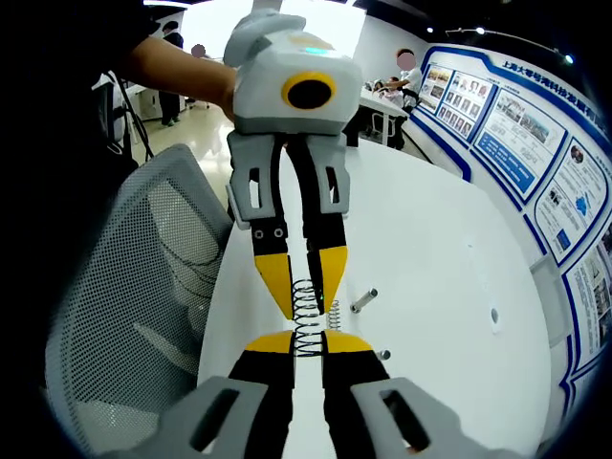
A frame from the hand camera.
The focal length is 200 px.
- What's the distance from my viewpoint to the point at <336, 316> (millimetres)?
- 259mm
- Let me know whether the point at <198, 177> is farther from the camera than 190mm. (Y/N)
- Y
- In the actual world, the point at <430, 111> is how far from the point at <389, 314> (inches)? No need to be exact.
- 162in
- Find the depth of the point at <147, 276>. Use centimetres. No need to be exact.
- 18cm
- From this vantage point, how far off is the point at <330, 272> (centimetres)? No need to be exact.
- 13cm
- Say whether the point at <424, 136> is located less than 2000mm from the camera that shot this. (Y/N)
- N
